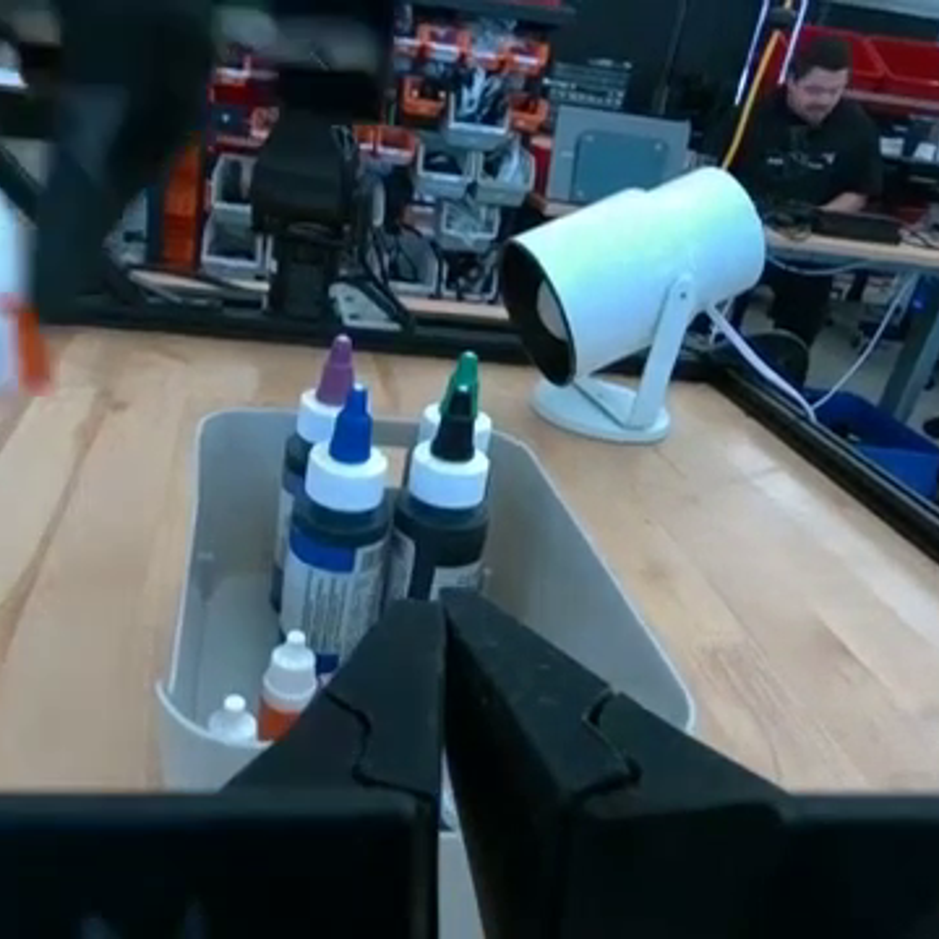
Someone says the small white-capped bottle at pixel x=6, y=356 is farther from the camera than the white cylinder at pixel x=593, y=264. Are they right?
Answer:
No
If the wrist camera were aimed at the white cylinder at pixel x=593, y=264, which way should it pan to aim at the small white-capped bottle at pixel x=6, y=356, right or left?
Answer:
Left
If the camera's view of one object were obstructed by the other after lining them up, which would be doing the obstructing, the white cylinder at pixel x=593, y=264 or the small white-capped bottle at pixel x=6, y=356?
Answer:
The small white-capped bottle
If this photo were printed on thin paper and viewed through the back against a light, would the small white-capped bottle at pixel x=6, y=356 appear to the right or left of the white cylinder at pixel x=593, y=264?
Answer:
Right
